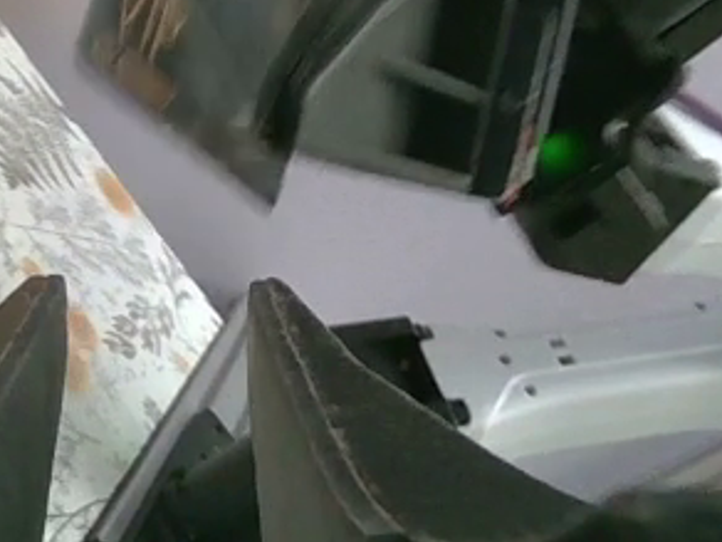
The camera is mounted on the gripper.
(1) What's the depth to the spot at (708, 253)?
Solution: 451 millimetres
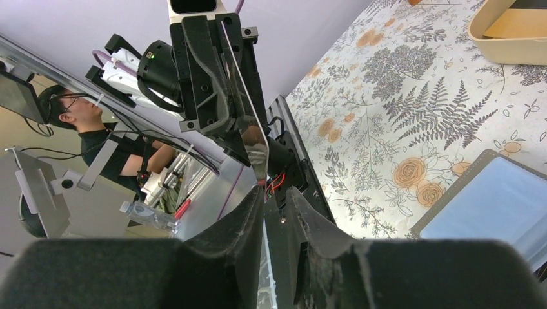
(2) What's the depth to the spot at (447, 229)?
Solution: 239 millimetres
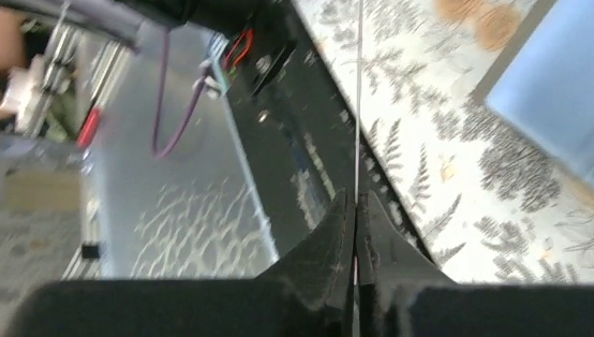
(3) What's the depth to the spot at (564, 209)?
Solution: 213 millimetres
